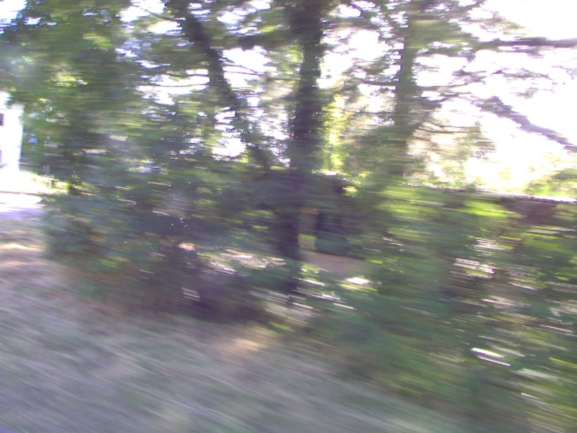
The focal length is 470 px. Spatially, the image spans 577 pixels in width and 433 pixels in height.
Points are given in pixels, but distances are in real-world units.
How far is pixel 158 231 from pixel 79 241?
0.87 m

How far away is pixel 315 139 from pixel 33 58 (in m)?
4.14

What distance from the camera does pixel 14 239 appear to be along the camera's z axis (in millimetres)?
7770

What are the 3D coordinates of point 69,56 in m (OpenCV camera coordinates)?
(-2.03, -1.43, 4.15)

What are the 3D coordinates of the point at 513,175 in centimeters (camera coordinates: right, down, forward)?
(612, -111, 1390)

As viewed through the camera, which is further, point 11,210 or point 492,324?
point 11,210

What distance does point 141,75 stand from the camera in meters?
4.65

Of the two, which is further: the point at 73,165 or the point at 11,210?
the point at 11,210

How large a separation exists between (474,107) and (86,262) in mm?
3756

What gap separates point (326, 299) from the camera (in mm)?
5765

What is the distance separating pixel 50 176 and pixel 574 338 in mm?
4714

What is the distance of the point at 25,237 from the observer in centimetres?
838

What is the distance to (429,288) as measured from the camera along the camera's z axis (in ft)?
10.4

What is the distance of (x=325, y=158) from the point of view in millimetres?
6098

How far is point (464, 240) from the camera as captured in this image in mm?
3870

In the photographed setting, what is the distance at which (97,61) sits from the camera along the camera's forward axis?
4108 mm

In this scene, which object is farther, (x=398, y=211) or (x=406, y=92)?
(x=398, y=211)

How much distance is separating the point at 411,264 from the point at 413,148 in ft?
2.90

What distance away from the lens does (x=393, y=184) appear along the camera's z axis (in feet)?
11.6

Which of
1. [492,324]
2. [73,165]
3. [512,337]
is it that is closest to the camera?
[492,324]

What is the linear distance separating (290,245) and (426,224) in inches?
91.4

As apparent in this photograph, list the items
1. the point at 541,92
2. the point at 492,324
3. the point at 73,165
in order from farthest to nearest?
1. the point at 73,165
2. the point at 492,324
3. the point at 541,92

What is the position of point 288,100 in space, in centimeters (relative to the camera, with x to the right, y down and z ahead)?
(-1, -145, 617)
